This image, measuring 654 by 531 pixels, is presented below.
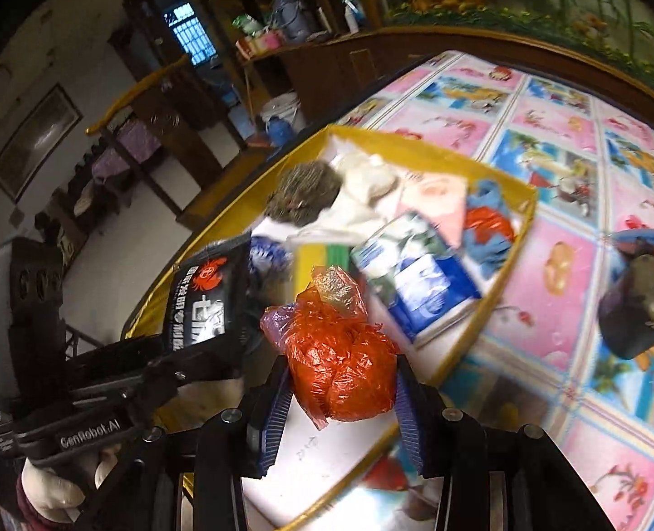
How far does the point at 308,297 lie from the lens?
5.16 inches

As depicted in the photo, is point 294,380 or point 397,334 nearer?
point 294,380

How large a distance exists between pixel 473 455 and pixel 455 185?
196 millimetres

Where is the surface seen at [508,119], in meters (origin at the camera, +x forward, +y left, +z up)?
(0.277, -0.235, 0.201)

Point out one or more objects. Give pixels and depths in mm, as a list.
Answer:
- crumpled orange plastic bag [341,362]: 105 mm
- blue-white tissue pack [419,280]: 157 mm
- black pouch [205,298]: 151 mm

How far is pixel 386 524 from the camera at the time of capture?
0.354ft

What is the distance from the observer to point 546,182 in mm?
206

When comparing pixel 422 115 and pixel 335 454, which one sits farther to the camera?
pixel 422 115

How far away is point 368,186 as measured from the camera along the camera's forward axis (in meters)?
0.235

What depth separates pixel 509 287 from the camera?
6.63 inches

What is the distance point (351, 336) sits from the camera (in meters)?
0.112

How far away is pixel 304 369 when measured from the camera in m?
0.106

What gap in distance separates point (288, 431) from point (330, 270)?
0.111 meters

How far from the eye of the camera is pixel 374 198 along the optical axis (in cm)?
24.9

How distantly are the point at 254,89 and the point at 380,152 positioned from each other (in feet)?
6.622

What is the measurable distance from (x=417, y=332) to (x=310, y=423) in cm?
9.0

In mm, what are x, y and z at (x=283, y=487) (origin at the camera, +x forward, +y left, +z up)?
(137, 30, -141)

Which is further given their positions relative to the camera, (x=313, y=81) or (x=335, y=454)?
(x=313, y=81)
